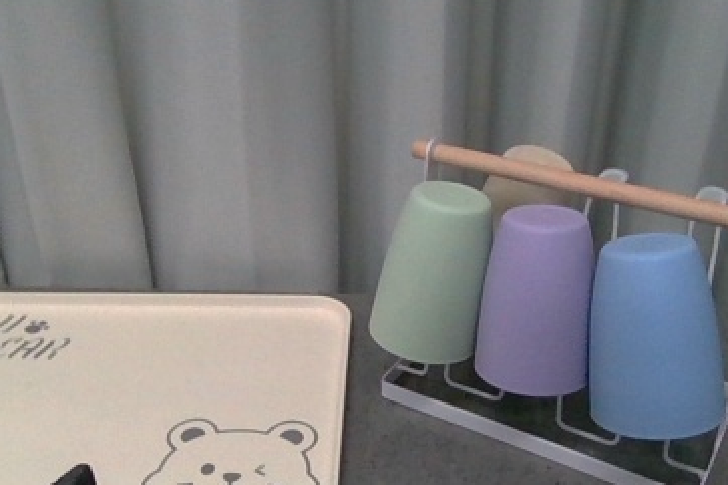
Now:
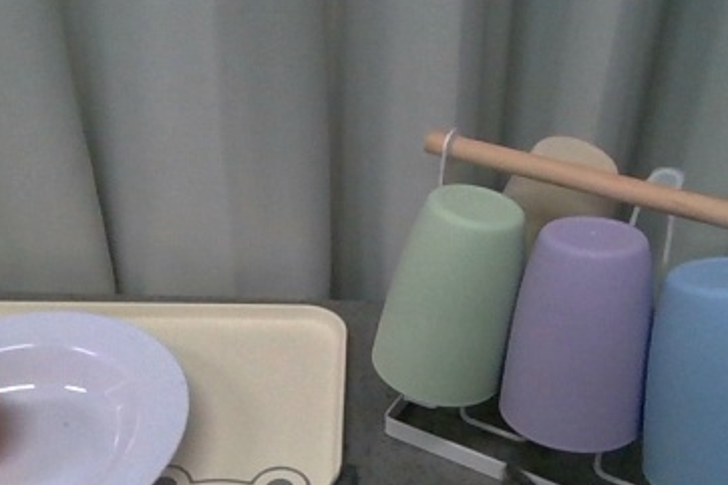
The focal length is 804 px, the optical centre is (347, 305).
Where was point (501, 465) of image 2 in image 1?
[478, 419]
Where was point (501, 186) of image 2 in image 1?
[478, 182]
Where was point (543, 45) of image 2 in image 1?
[518, 70]
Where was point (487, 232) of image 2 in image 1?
[460, 216]
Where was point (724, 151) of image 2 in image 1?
[676, 160]
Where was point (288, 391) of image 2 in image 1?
[300, 363]
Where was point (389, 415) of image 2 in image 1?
[385, 380]
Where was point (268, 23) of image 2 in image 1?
[284, 53]
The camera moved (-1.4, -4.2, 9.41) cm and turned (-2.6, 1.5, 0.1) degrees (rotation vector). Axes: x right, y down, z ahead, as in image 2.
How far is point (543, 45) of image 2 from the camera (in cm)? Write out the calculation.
Match in image 1: (518, 70)
Lens distortion: small
With the camera's turn undone = (518, 70) rotated by (2.6, -1.5, -0.1) degrees = (498, 31)
Parallax in x = 498 - 543 = -45 px
Pixels from centre = 498 - 347 = 151 px
Depth = (focal length · move right - pixels from centre · move ahead) / parallax = (804 · (-1.4) - 151 · 9.41) / (-45) = (-1125.6 - 1420.91) / (-45) = -2546.51 / (-45) = 56.6 cm
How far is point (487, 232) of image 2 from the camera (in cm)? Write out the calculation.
Match in image 1: (460, 216)
Lens distortion: small
With the camera's turn undone = (460, 216) rotated by (2.6, -1.5, -0.1) degrees = (439, 179)
Parallax in y = 179 - 232 = -53 px
Pixels from centre = 179 - 305 = -126 px
Depth = (focal length · move down - pixels from centre · move ahead) / parallax = (804 · (-4.2) - (-126) · 9.41) / (-53) = (-3376.8 - (-1185.66)) / (-53) = -2191.14 / (-53) = 41.3 cm
